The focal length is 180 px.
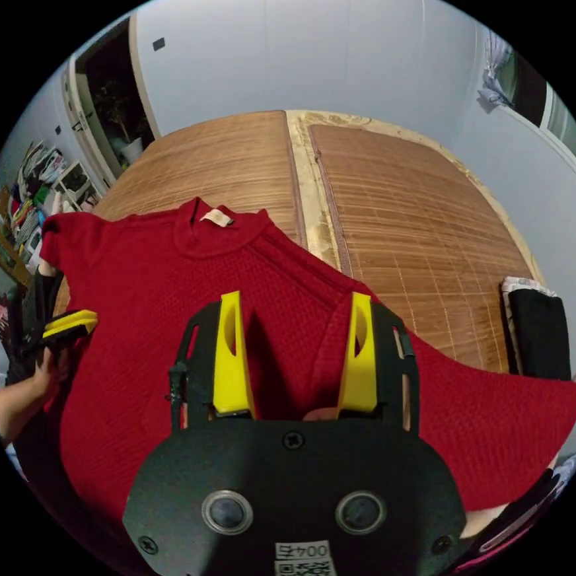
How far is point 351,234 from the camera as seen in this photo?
28.7cm

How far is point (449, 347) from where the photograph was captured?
19.1 cm

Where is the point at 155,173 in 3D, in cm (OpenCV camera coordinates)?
(-46.9, -40.9, 48.3)

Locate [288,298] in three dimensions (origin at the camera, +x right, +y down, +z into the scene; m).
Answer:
(0.001, 0.013, 0.228)

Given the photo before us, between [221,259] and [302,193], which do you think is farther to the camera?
[302,193]

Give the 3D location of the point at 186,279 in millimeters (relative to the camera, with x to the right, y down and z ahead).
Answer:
(-152, -14, 253)

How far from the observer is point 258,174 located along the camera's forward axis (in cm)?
38.9

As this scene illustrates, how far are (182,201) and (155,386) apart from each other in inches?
14.83

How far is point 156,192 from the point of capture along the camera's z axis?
407mm

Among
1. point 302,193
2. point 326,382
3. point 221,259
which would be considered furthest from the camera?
point 302,193

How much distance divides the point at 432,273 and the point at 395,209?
6.30 inches

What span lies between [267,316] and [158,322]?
0.16 metres

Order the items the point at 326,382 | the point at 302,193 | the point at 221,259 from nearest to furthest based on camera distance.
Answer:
the point at 326,382 → the point at 221,259 → the point at 302,193

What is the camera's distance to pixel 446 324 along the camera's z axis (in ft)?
0.68

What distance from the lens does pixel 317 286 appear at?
0.23 meters

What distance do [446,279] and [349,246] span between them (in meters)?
0.18

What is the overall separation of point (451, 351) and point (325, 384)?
0.20 meters

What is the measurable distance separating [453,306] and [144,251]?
0.55m

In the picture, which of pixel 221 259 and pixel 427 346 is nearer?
pixel 427 346

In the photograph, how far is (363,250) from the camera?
0.890 feet

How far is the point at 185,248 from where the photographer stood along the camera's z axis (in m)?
0.28

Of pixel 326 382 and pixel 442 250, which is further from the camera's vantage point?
pixel 442 250

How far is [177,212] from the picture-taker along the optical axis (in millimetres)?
327
